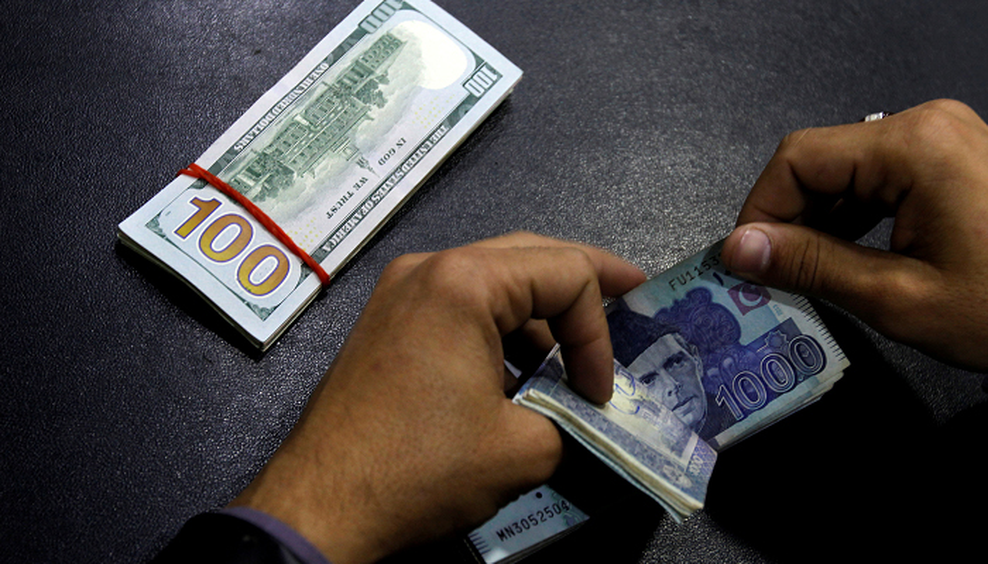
Q1. distance from camera to the red rubber band? Use inches. Just the number.
A1. 11.6

Q2. real length of the red rubber band? Use inches. Just the number.
A2. 2.6

